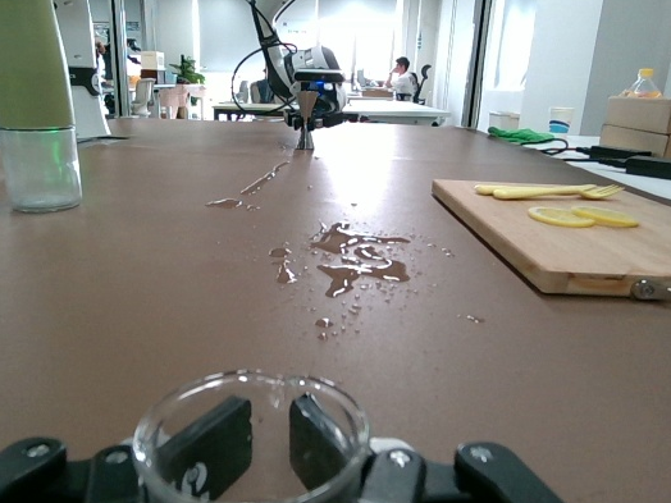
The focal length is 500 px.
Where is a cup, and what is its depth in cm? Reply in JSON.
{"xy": [246, 452], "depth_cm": 14.2}
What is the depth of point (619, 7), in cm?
263.2
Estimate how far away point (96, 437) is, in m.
0.19
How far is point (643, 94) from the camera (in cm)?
125.9
